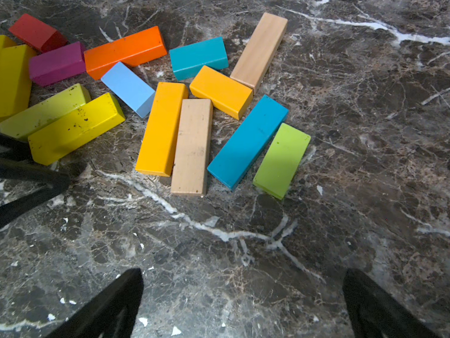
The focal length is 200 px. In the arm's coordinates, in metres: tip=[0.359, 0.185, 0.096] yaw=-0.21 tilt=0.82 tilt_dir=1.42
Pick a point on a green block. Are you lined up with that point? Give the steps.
Green block: pixel (281, 160)
Spot straight below the gripper: (248, 262)
Gap right in the image ≈ 0.031 m
Gap up in the image ≈ 0.079 m
Image right, in the arm's axes = (cos(yaw), sin(yaw)) = (cos(-0.21), sin(-0.21)) = (0.978, -0.208)
Image up, in the arm's axes = (-sin(yaw), cos(yaw)) = (0.208, 0.978)
Move = gap right × image right + gap up × image up = 0.031 × (0.978, -0.208) + 0.079 × (0.208, 0.978) = (0.047, 0.071) m
Goal = tip + move = (0.359, 0.185) + (0.047, 0.071) = (0.406, 0.256) m
Length of the move = √(0.047² + 0.071²) = 0.085 m
Lined up (within 0.02 m)? 0.085 ≥ 0.02, so no
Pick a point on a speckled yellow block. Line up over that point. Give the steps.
Speckled yellow block: pixel (77, 127)
Spot straight below the gripper: (248, 262)
Gap right in the image ≈ -0.172 m
Gap up in the image ≈ 0.116 m
Image right, in the arm's axes = (cos(yaw), sin(yaw)) = (cos(-0.21), sin(-0.21)) = (0.978, -0.208)
Image up, in the arm's axes = (-sin(yaw), cos(yaw)) = (0.208, 0.978)
Move = gap right × image right + gap up × image up = -0.172 × (0.978, -0.208) + 0.116 × (0.208, 0.978) = (-0.144, 0.149) m
Goal = tip + move = (0.359, 0.185) + (-0.144, 0.149) = (0.215, 0.334) m
Length of the move = √((-0.144)² + 0.149²) = 0.207 m
Lined up to begin with (within 0.02 m)? 0.207 ≥ 0.02, so no
